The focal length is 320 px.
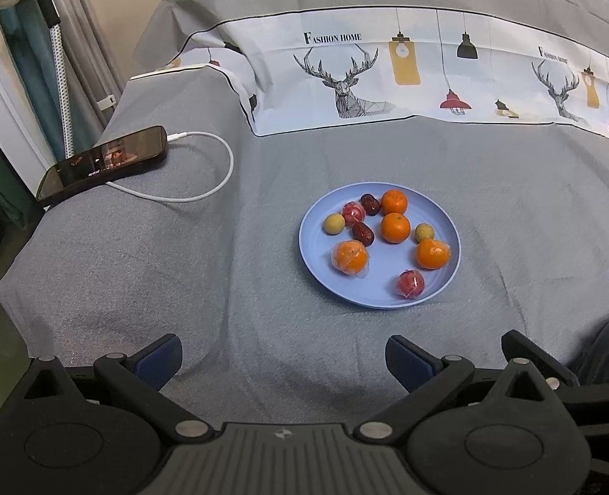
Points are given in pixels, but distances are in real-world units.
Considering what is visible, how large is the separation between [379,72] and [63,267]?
0.68m

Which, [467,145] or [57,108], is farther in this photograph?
[57,108]

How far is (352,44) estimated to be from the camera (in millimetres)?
591

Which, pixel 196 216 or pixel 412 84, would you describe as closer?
pixel 196 216

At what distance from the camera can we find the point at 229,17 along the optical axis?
0.53 meters

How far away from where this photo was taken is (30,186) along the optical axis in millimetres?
717

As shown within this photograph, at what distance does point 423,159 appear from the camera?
496 mm

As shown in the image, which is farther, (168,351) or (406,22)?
(406,22)

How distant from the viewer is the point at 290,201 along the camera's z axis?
1.512 ft

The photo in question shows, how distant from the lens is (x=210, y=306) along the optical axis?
295mm

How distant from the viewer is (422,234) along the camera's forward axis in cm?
37.0

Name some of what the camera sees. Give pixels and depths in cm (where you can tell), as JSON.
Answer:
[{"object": "white charging cable", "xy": [219, 186]}, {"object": "grey woven bedcover", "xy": [168, 275], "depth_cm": 26.0}, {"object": "black smartphone", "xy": [103, 162], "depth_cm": 28.1}, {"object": "round pale blue plastic plate", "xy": [449, 271], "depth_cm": 33.4}]

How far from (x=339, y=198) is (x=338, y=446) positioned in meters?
0.39

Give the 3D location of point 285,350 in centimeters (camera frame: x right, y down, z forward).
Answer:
(-2.0, 10.8, 31.7)

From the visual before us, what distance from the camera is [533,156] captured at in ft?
1.57

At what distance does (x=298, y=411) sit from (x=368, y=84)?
2.105ft

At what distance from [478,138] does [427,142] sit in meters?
0.12

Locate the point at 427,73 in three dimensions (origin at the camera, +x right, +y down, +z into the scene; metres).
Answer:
(0.287, -0.402, 0.603)
